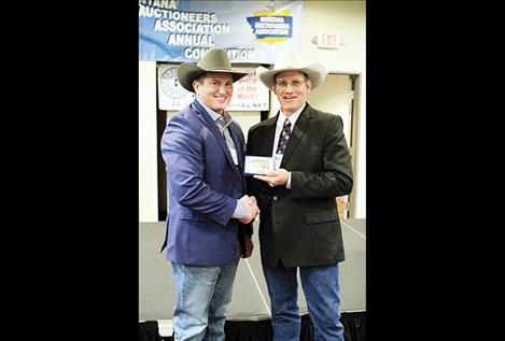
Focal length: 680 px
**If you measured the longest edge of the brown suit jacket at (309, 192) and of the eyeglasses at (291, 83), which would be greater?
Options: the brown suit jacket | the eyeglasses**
the brown suit jacket

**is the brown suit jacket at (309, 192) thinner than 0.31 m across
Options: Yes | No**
No

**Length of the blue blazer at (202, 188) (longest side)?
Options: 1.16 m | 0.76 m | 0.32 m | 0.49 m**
0.76 m

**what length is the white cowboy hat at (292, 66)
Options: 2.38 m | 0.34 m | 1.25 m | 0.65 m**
0.34 m

